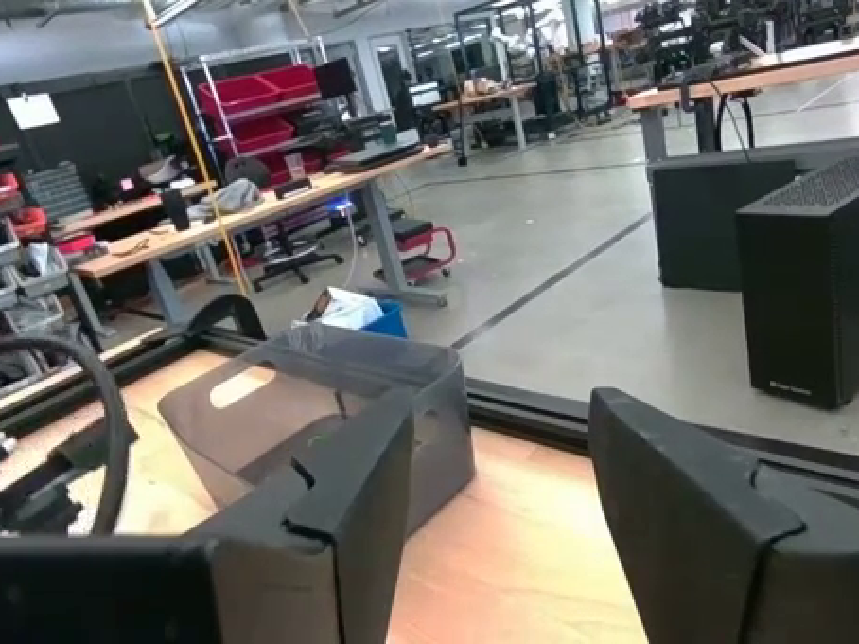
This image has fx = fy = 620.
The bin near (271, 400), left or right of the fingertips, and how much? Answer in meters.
Left: 0.145 m
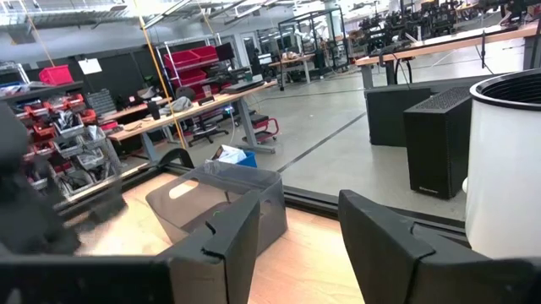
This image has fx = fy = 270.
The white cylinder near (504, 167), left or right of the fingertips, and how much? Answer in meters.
Right: 0.094 m
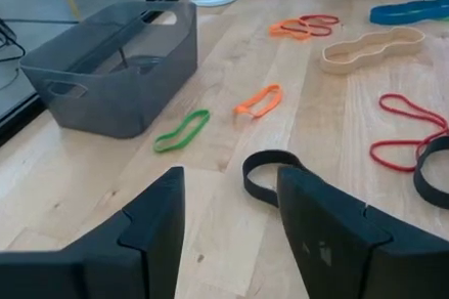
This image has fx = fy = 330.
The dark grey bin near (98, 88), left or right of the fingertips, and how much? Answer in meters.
Left: 0.105 m
